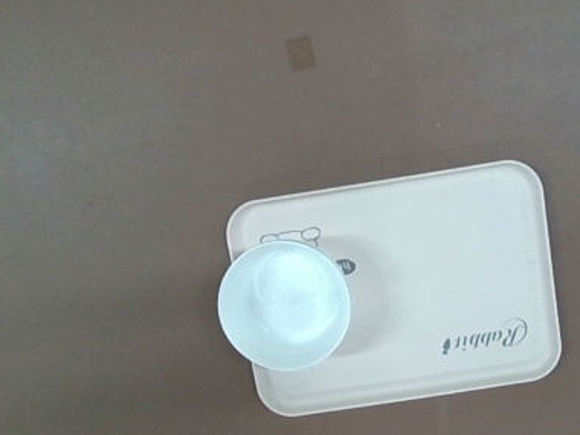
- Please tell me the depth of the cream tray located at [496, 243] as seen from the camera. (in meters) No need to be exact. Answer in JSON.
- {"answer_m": 0.58}
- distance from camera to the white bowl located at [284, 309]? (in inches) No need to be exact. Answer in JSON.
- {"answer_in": 22}
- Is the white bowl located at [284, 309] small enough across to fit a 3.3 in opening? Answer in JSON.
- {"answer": false}
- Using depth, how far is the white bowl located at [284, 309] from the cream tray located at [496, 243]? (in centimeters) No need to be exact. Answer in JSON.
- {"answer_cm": 21}
